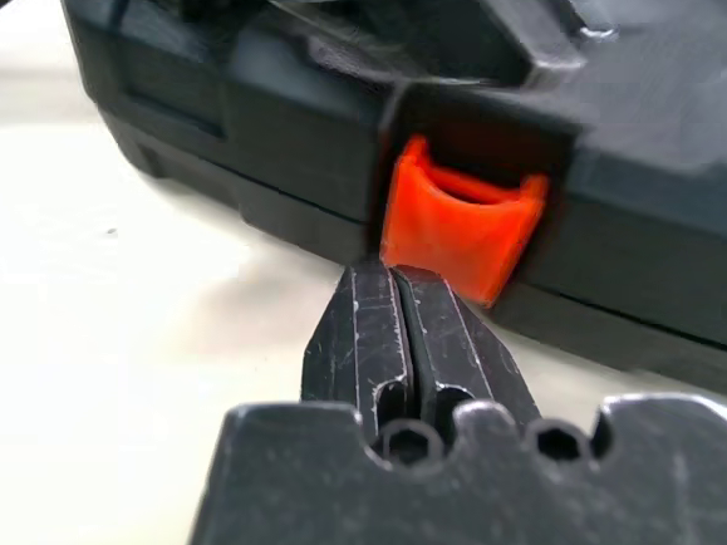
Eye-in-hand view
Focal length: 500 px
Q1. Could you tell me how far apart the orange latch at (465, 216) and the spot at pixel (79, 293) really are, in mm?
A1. About 108 millimeters.

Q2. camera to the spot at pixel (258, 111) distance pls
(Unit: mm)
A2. About 107 millimeters.

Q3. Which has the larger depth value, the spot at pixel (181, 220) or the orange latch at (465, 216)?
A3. The spot at pixel (181, 220).

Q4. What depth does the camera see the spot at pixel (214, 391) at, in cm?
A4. About 12 centimeters.

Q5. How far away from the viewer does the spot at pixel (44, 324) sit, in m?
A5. About 0.13 meters.

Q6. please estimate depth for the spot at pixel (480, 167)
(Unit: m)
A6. About 0.10 meters.

